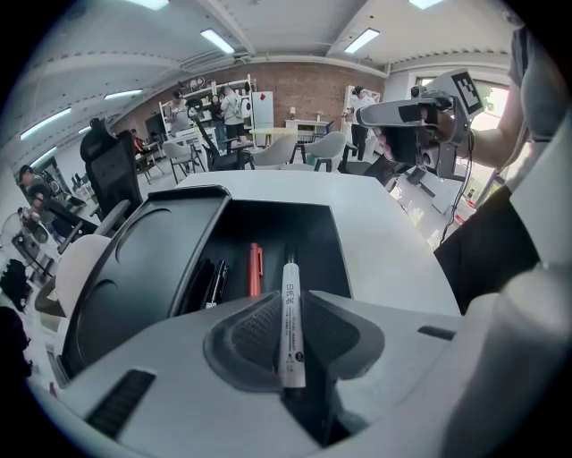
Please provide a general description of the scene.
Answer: A gripper is positioned over an open dark container holding several writing instruments on a white table. Behind it is a bright indoor workspace with chairs, shelving, a brick wall and several people. Another mechanical device is visible at the right.
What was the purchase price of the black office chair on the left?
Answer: The price cannot be determined from the photo.
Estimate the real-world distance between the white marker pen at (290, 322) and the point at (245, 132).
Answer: 409.0 cm.
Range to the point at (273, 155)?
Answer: 100.9 cm.
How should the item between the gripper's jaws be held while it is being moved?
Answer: Firmly but gently, around its barrel.
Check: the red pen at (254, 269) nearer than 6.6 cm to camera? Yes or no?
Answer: No.
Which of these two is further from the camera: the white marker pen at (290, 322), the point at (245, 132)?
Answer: The point at (245, 132).
